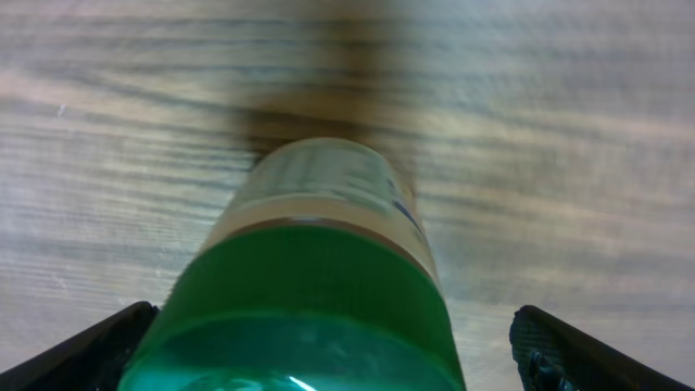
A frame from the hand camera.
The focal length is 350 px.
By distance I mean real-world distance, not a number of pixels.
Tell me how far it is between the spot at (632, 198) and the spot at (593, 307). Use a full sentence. Taking depth into account, the spot at (632, 198) and the spot at (593, 307) are 5.6 centimeters apart.
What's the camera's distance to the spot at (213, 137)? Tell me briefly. The spot at (213, 137) is at a depth of 12.8 centimeters.
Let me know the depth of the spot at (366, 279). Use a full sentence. Judging by eye, the spot at (366, 279) is 6.2 centimeters from the camera.
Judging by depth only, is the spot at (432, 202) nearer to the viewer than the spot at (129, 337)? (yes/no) No
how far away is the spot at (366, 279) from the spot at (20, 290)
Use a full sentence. In the real scene, the spot at (20, 290) and the spot at (366, 279) are separated by 19.0 centimeters, point to point.
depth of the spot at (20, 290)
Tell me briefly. The spot at (20, 290) sits 16.5 centimeters from the camera.
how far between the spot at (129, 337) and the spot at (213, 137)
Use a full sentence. Measured point to point, the spot at (129, 337) and the spot at (213, 137) are 7.3 centimeters apart.
